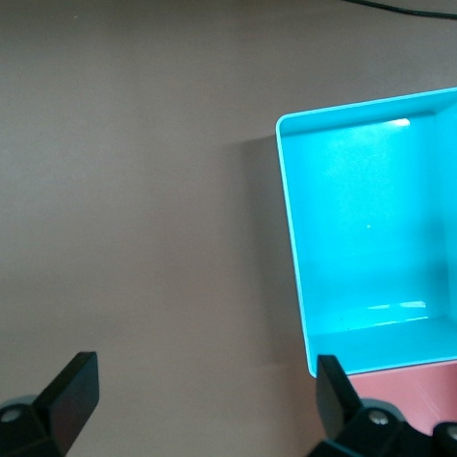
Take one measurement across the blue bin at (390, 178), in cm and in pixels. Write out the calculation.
Real size ~ 32.4 cm
Opposite edges: (381, 99), (417, 363)
Size in pixels = sqrt((417 - 381)**2 + (363 - 99)**2) = 266 px
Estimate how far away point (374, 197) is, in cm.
53.4
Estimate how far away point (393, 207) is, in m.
0.536
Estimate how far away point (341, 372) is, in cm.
13.2
